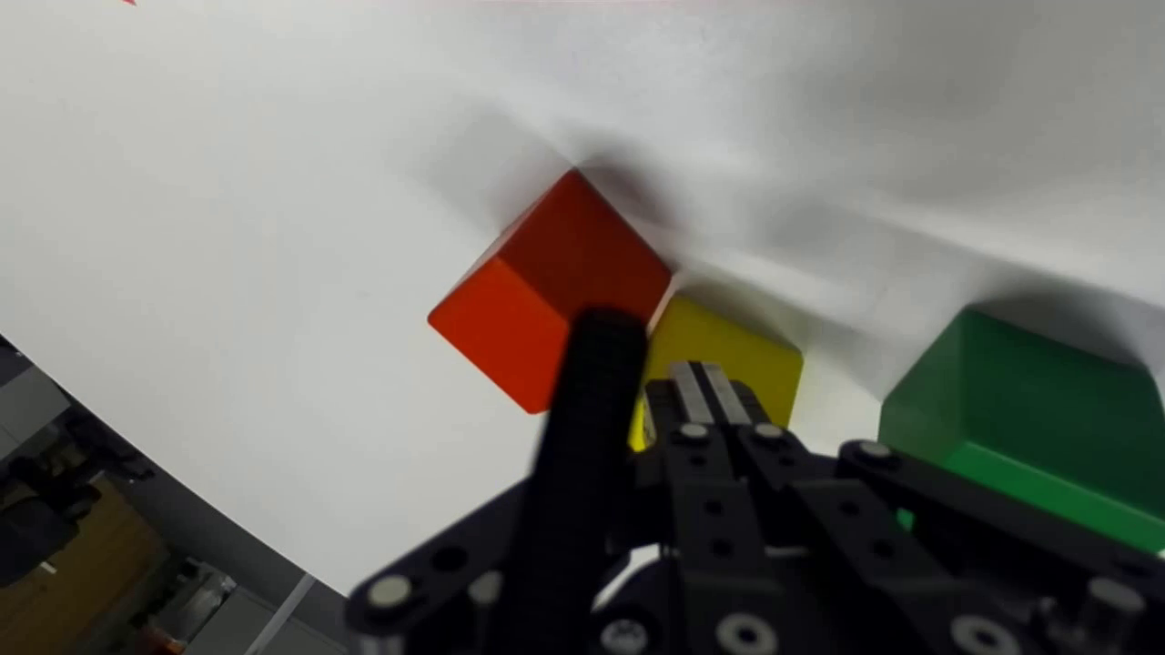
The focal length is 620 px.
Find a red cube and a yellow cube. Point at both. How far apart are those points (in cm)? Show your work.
Red cube: pixel (556, 282), depth ≈ 18.1 cm
Yellow cube: pixel (742, 347), depth ≈ 21.0 cm
Gap across the image ≈ 6.5 cm
Depth gap = 21.0 − 18.1 = 2.9 cm
Straight-line distance = √(gap across the image² + depth gap²) = √(6.5² + 2.9²) = 7.1 cm
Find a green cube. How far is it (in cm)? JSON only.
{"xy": [1038, 422], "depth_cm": 15.1}
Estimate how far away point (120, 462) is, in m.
4.344
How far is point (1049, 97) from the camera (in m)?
0.138
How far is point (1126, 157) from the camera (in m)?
0.139
